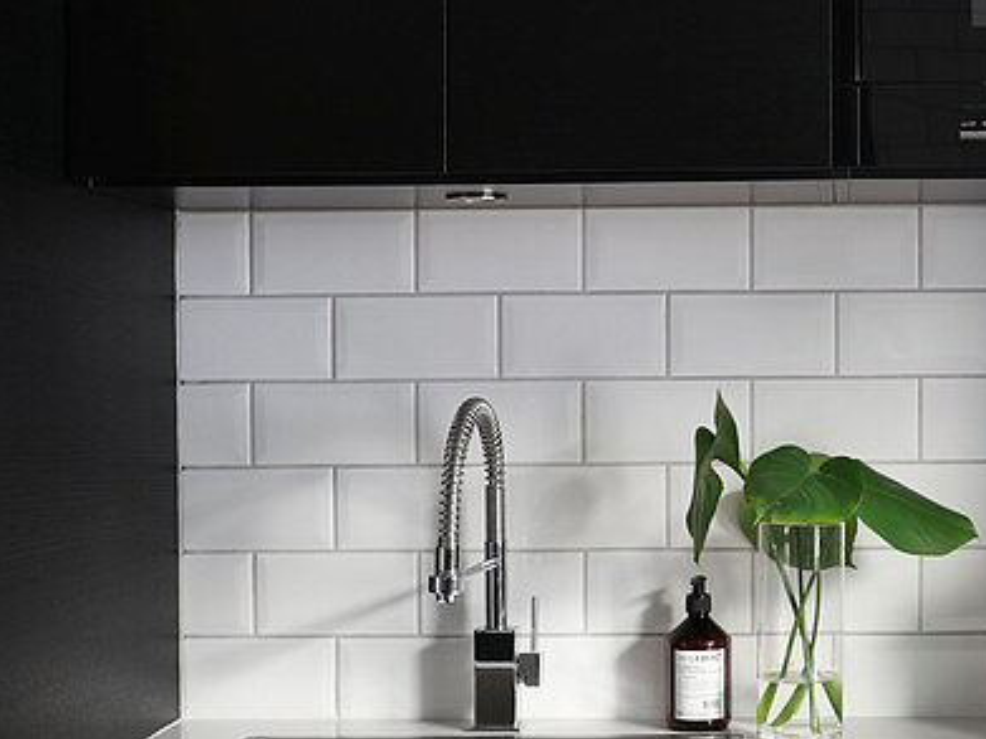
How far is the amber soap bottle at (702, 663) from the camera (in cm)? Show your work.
Opposite edges: (699, 574), (698, 732)
True span ≈ 18.1 cm
Apparent span = √((699 − 698)² + (732 − 574)²) = 158 px
Focal length ≈ 1860 px
Depth = focal length × true span / apparent span = 1860 × 18.1 / 158 = 213.1 cm
